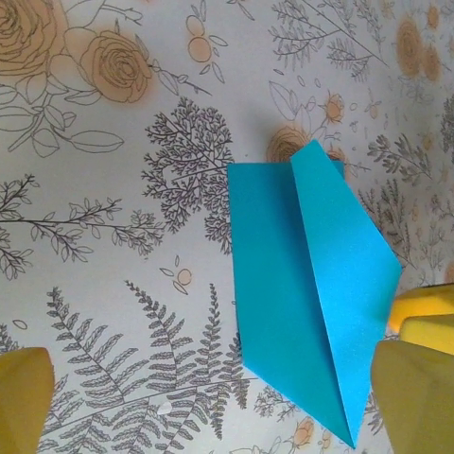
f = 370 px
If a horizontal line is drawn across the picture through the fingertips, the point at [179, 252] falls above it.
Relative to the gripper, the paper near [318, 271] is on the right.
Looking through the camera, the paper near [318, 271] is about 195 millimetres away.
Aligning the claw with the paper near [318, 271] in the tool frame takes 58 millimetres to the right and 35 millimetres down.
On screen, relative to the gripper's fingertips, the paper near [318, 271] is higher.
